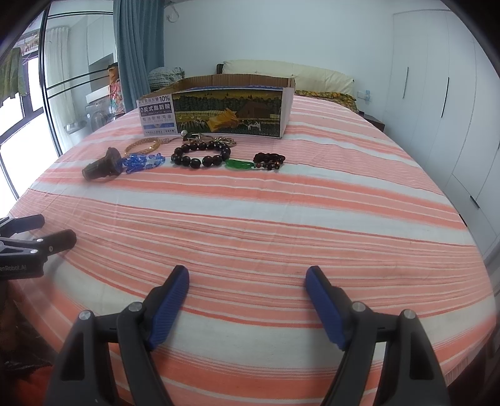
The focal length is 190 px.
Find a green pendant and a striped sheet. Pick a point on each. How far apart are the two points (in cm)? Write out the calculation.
Green pendant: pixel (233, 164), depth ≈ 21.6 cm
Striped sheet: pixel (349, 206), depth ≈ 16.9 cm
Gap across the image ≈ 12.7 cm
Depth gap = 21.6 - 16.9 = 4.7 cm
Total distance = √(gap across the image² + depth gap²) = √(12.7² + 4.7²) = 13.5 cm
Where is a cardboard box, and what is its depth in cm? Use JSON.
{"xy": [254, 105], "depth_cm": 25.8}
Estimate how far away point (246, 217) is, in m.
0.157
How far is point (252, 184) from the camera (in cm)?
19.2
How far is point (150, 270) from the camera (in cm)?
11.8
